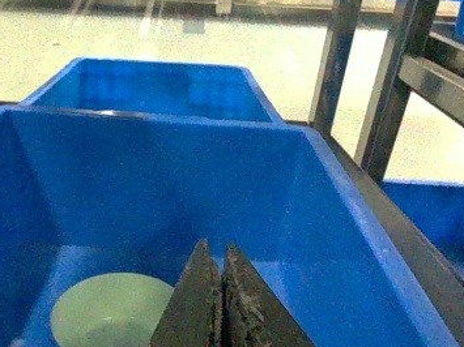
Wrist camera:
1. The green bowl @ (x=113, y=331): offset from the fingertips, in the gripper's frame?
left 6 cm; down 33 cm; forward 25 cm
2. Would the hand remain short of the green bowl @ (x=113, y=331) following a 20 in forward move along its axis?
no
